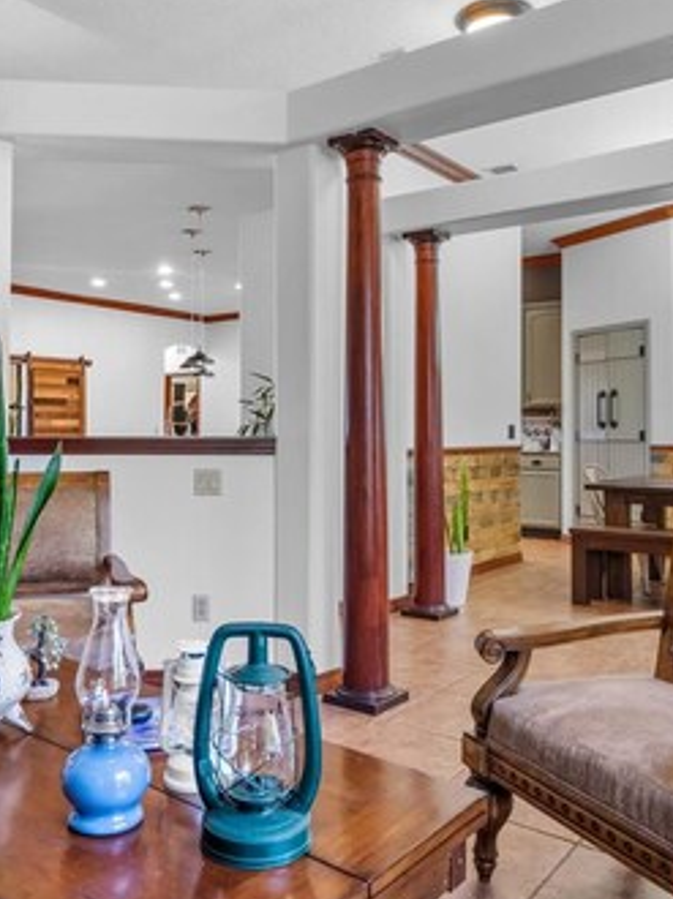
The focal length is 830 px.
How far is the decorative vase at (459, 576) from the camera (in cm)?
505.5
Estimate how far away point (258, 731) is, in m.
1.218
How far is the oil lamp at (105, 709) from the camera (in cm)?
126.7
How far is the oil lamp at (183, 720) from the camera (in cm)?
144.8
